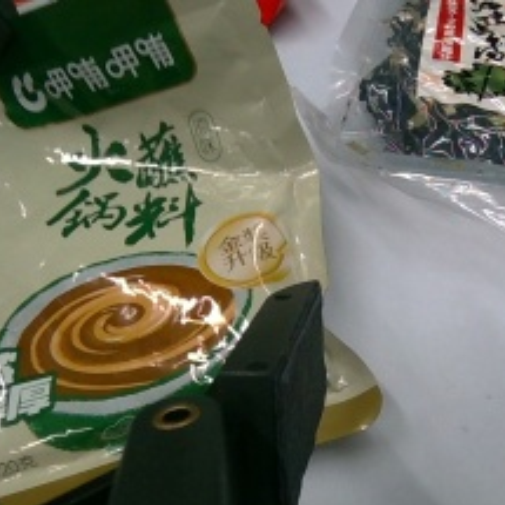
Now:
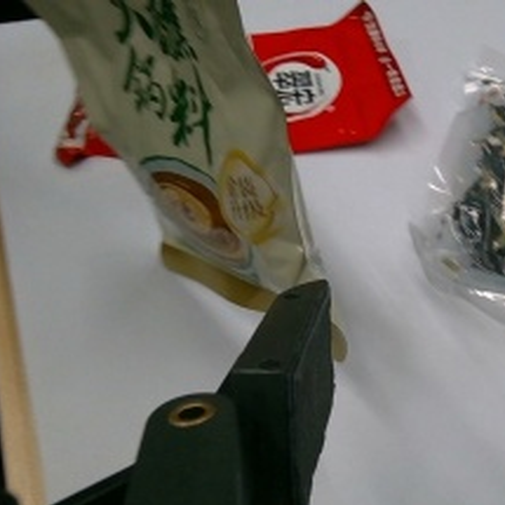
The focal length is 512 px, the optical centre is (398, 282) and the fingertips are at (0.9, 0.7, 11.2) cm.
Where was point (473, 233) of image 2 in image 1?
[383, 113]
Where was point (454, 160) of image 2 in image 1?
[359, 40]
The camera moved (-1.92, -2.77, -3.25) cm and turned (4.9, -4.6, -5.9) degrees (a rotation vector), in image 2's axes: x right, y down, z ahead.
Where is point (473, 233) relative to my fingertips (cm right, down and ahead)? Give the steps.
Match in image 1: (383, 113)
Lens distortion: small
Corrected for the turn = (383, 113) rotated by (-4.9, 4.6, 5.9) degrees = (439, 161)
Shift in y = 161 - 233 = -72 px
Pixels from centre = 161 - 282 = -121 px
Depth = (focal length * move down - pixels from centre * move ahead) / shift = (512 * (-2.77) - (-121) * (-3.25)) / (-72) = (-1418.24 - 393.25) / (-72) = -1811.49 / (-72) = 25.2 cm
Right of the camera = (x - centre x) * depth / focal length = (473 - 398) * 25.2 / 512 = 3.7 cm
Down from the camera = (y - centre y) * depth / focal length = (233 - 282) * 25.2 / 512 = -2.4 cm
From the fingertips = (right, down, depth) - fingertips = (3.7, -2.4, 25.2) - (0.9, 0.7, 11.2) = (2.8, -3.1, 14.0) cm
Would closing now pinch that exact spot? no
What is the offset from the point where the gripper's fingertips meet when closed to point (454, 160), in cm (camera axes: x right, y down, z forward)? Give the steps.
Match in image 1: (359, 40)
Lens distortion: small
Corrected for the turn = (359, 40) rotated by (-4.9, 4.6, 5.9) degrees = (423, 91)
Shift in y = 91 - 160 = -69 px
Pixels from centre = 91 - 282 = -191 px
Depth = (focal length * move down - pixels from centre * move ahead) / shift = (512 * (-2.77) - (-191) * (-3.25)) / (-69) = (-1418.24 - 620.75) / (-69) = -2038.99 / (-69) = 29.6 cm
Right of the camera = (x - centre x) * depth / focal length = (454 - 398) * 29.6 / 512 = 3.2 cm
Down from the camera = (y - centre y) * depth / focal length = (160 - 282) * 29.6 / 512 = -7.1 cm
From the fingertips = (right, down, depth) - fingertips = (3.2, -7.1, 29.6) - (0.9, 0.7, 11.2) = (2.3, -7.8, 18.4) cm
Would closing now pinch that exact spot? no
